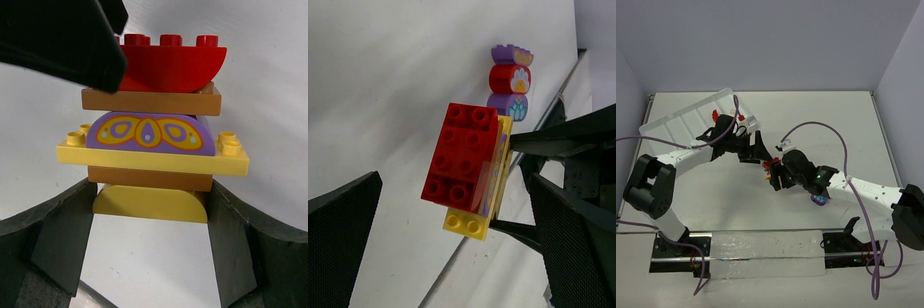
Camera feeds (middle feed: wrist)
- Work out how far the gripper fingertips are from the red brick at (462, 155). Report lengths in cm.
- 1.5 cm.
